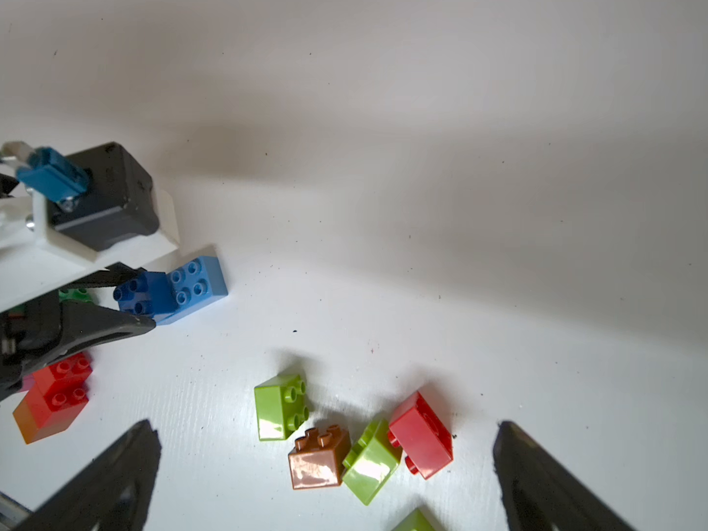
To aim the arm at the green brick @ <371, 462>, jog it 2.8 cm right and 10.2 cm down.
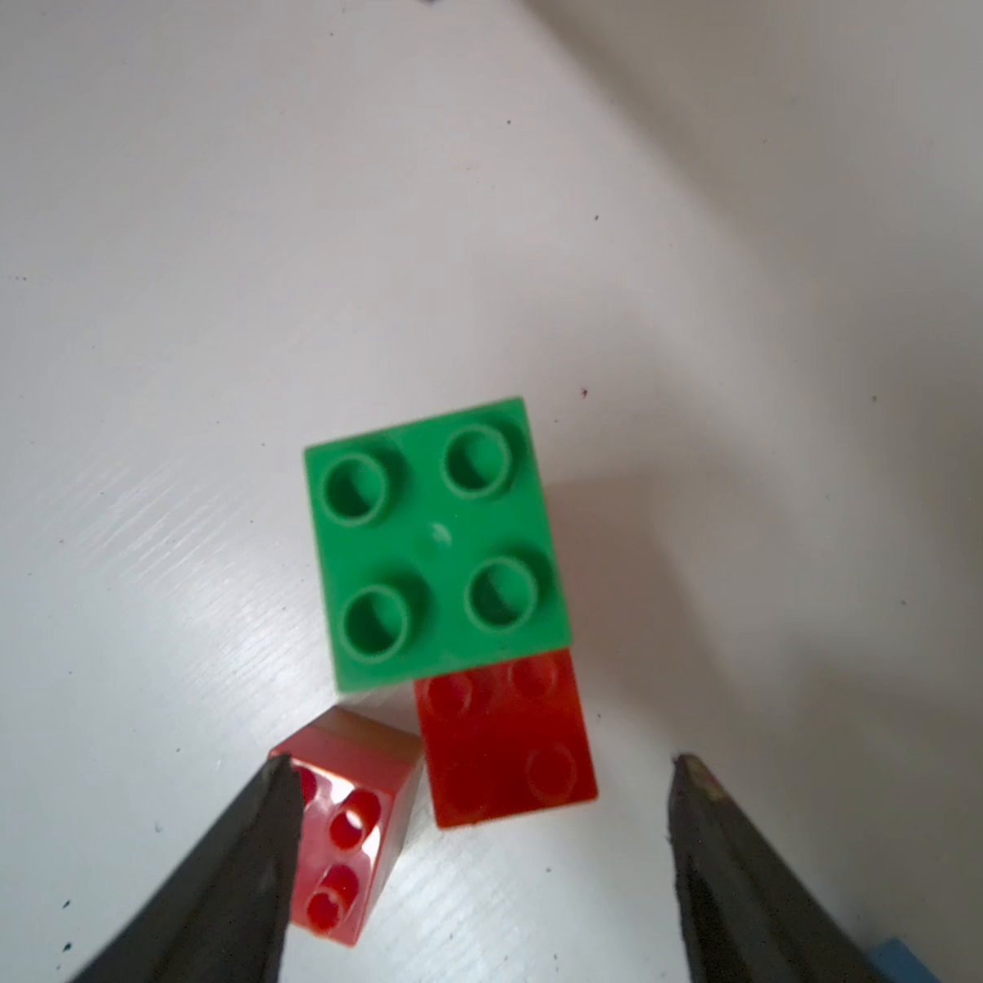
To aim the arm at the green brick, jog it 0.8 cm left and 5.1 cm up.
